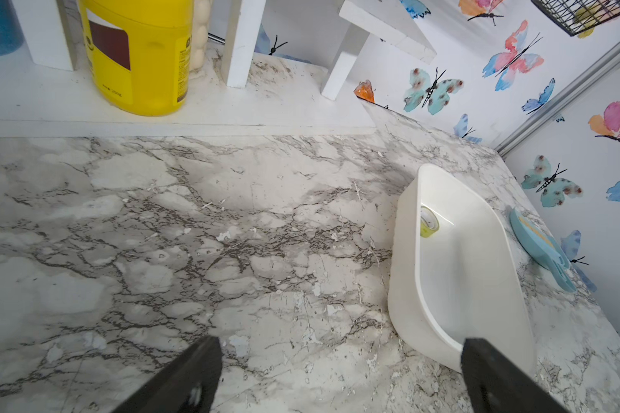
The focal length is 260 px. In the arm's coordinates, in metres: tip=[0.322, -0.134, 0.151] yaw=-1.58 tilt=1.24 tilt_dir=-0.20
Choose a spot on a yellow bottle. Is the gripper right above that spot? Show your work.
Yellow bottle: at (136, 4)
Going straight down, the gripper lands at: (249, 398)
Gap right in the image ~ -0.148 m
Gap up in the image ~ 0.185 m
Image right, in the arm's axes = (cos(yaw), sin(yaw)) = (cos(-1.58), sin(-1.58)) = (-0.009, -1.000)
Image up, in the arm's axes = (-sin(yaw), cos(yaw)) = (1.000, -0.009)
Move = gap right * image right + gap up * image up = -0.148 * (-0.009, -1.000) + 0.185 * (1.000, -0.009) = (0.186, 0.146) m
Target = tip + move = (0.322, -0.134) + (0.186, 0.146) = (0.508, 0.012) m
Distance to move = sqrt(0.186**2 + 0.146**2) = 0.236 m
Lined up (within 0.02 m)? 0.236 >= 0.02, so no
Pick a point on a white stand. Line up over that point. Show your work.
White stand: at (238, 25)
Going straight down, the gripper lands at: (249, 398)
Gap right in the image ~ -0.102 m
Gap up in the image ~ 0.286 m
Image right, in the arm's axes = (cos(yaw), sin(yaw)) = (cos(-1.58), sin(-1.58)) = (-0.009, -1.000)
Image up, in the arm's axes = (-sin(yaw), cos(yaw)) = (1.000, -0.009)
Move = gap right * image right + gap up * image up = -0.102 * (-0.009, -1.000) + 0.286 * (1.000, -0.009) = (0.287, 0.099) m
Target = tip + move = (0.322, -0.134) + (0.287, 0.099) = (0.609, -0.035) m
Distance to move = sqrt(0.287**2 + 0.099**2) = 0.304 m
Lined up to begin with (within 0.02 m)? 0.304 >= 0.02, so no
